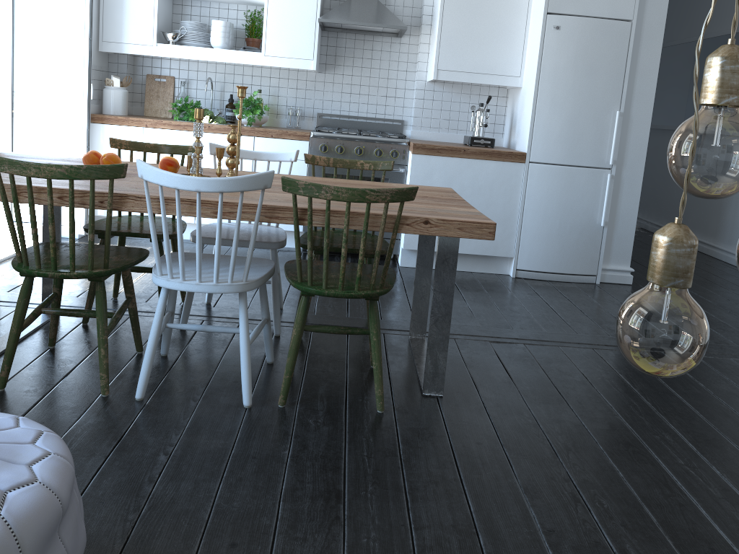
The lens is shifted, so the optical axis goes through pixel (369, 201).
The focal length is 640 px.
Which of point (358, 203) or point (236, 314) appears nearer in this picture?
point (358, 203)

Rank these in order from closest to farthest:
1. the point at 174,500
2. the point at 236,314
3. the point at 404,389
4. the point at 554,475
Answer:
the point at 174,500 < the point at 554,475 < the point at 404,389 < the point at 236,314

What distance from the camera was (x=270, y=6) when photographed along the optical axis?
4.60 m

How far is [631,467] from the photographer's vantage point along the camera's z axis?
2.05 m

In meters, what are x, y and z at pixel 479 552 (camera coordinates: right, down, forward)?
(0.28, 0.88, 1.59)

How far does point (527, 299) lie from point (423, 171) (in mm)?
1091

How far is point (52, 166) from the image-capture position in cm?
204

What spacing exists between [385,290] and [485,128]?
118 inches

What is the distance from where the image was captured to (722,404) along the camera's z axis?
261cm

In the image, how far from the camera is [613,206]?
4.48 m

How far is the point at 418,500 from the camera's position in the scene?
5.86 feet

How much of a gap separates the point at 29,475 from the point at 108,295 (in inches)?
90.1

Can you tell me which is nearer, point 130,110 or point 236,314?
point 236,314

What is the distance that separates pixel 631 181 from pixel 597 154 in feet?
1.17

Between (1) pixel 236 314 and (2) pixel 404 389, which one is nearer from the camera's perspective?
(2) pixel 404 389

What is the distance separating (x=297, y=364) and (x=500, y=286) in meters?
1.93

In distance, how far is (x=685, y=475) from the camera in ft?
6.68

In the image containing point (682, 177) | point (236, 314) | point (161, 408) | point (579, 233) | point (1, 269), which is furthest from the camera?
point (579, 233)

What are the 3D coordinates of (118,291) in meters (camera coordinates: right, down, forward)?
(-1.29, 0.46, 3.27)

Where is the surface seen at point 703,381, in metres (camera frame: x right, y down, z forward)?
(1.50, 0.81, 2.84)

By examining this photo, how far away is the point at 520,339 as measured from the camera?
3181mm

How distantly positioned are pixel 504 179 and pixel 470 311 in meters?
1.14

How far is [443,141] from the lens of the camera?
5003 mm
